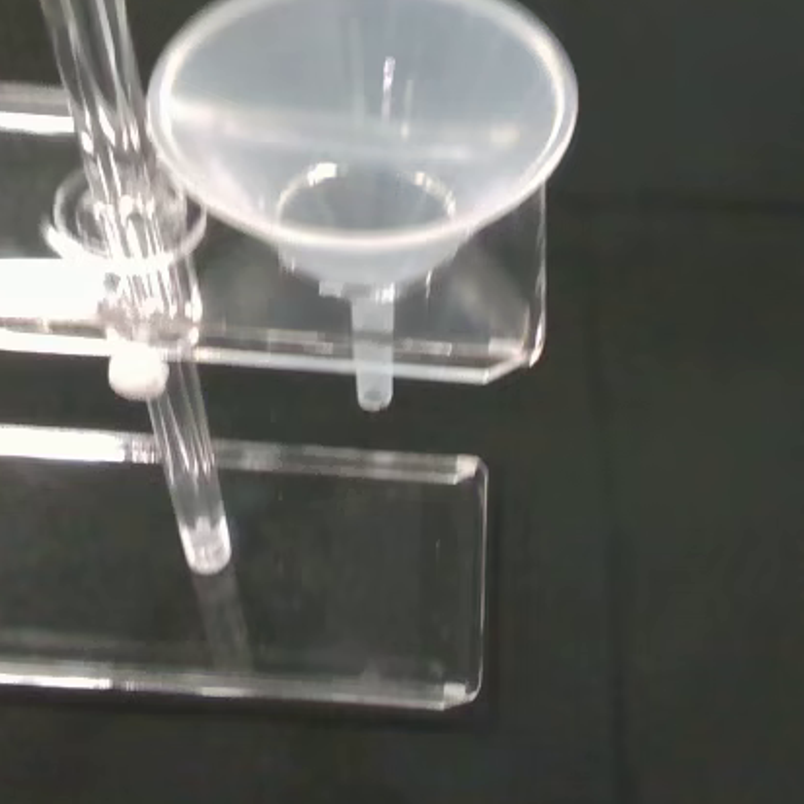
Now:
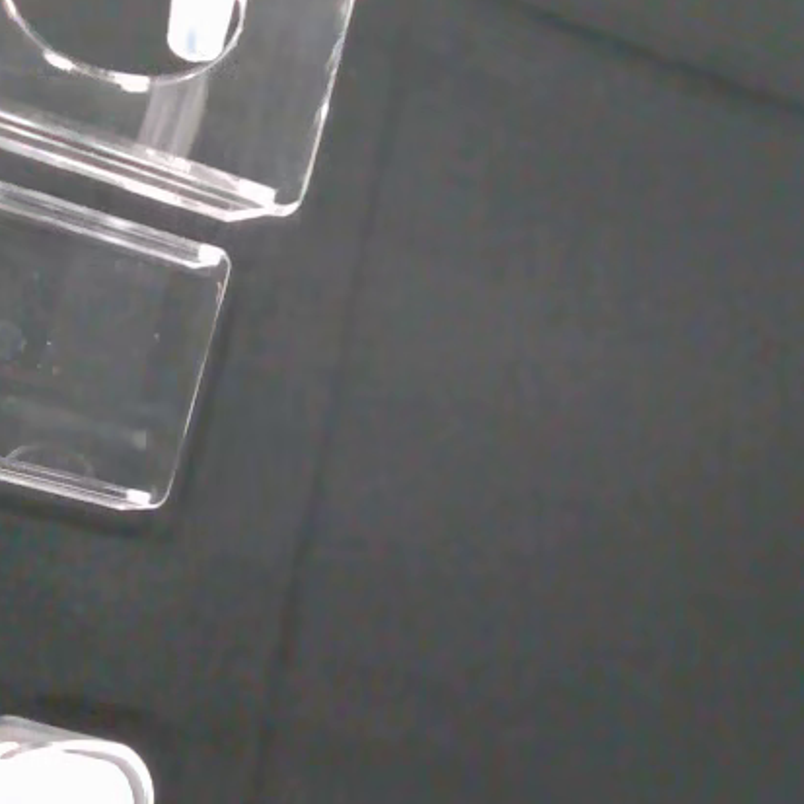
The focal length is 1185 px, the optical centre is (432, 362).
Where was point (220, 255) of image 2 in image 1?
[476, 463]
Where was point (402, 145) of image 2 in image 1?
[611, 332]
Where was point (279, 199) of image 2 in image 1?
[525, 347]
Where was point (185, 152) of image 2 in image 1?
[441, 334]
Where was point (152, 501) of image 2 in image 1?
[468, 691]
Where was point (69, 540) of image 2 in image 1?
[402, 745]
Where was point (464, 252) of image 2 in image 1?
[694, 411]
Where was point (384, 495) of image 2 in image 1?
[680, 651]
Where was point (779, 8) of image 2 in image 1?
out of view
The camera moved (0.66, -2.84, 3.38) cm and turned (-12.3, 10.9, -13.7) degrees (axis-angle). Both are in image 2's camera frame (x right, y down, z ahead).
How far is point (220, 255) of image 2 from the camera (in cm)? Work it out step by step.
Match in image 1: (476, 463)
Lens distortion: small
Without the rotation = (476, 463) rotated by (12.3, -10.9, 13.7) degrees = (255, 189)
Shift in y = 189 - 255 = -66 px
Pixels from centre = 189 - 362 = -173 px
Depth = (focal length · move down - pixels from centre · move ahead) / shift = (1185 · (-2.84) - (-173) · 3.38) / (-66) = (-3365.4 - (-584.74)) / (-66) = -2780.66 / (-66) = 42.1 cm
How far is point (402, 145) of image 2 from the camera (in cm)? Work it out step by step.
Match in image 1: (611, 332)
Lens distortion: small
Without the rotation = (611, 332) rotated by (12.3, -10.9, 13.7) degrees = (420, 93)
Shift in y = 93 - 145 = -52 px
Pixels from centre = 93 - 362 = -269 px
Depth = (focal length · move down - pixels from centre · move ahead) / shift = (1185 · (-2.84) - (-269) · 3.38) / (-52) = (-3365.4 - (-909.22)) / (-52) = -2456.18 / (-52) = 47.2 cm
